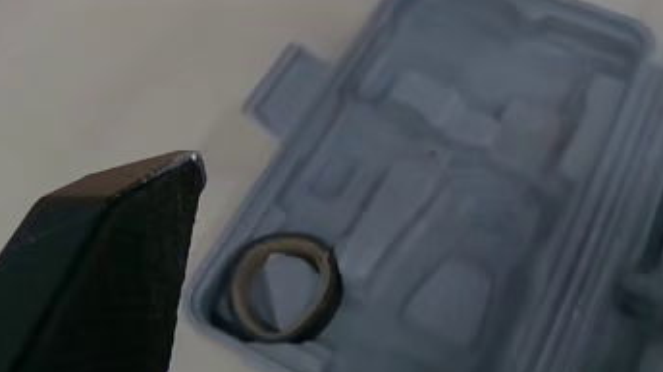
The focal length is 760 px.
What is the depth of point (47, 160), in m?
0.328
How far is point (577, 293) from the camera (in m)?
0.262
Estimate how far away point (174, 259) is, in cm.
9.0
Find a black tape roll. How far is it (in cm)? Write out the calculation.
Location: (309, 249)
Endpoints: (230, 288), (342, 288)
Span in the image = 342 - 230 = 112 px
Actual span ≈ 4.1 cm
Distance = focal length * actual span / span in the image = 760 * 4.1 / 112 = 27.8 cm
